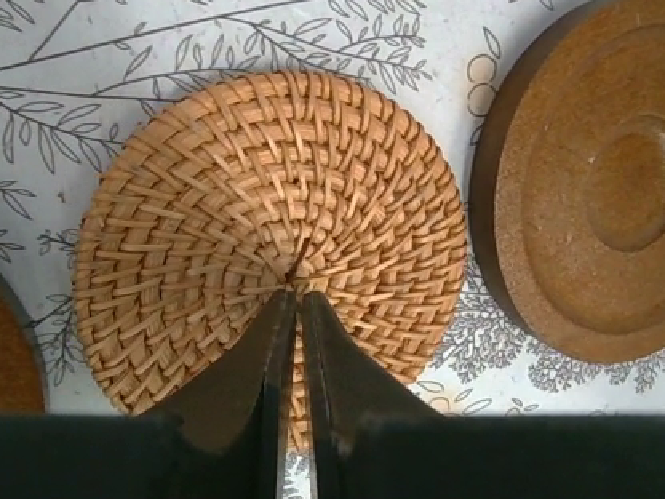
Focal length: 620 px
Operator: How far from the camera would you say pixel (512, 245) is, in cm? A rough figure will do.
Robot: 17 cm
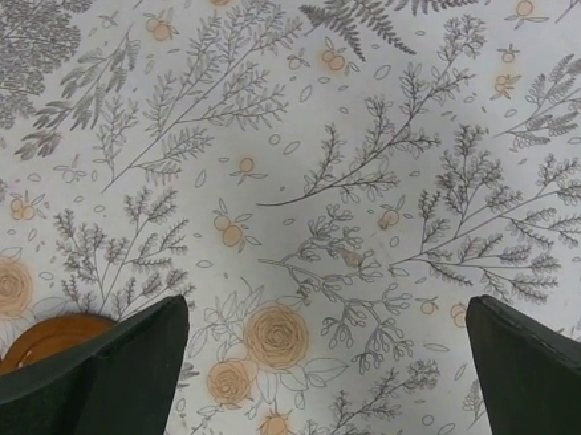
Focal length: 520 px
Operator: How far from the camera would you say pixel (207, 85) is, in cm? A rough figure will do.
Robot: 32 cm
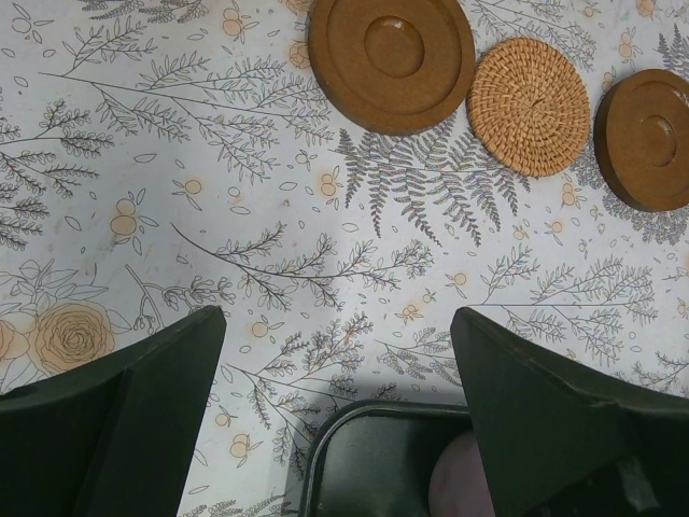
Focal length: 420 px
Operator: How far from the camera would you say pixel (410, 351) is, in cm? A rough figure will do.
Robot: 27 cm
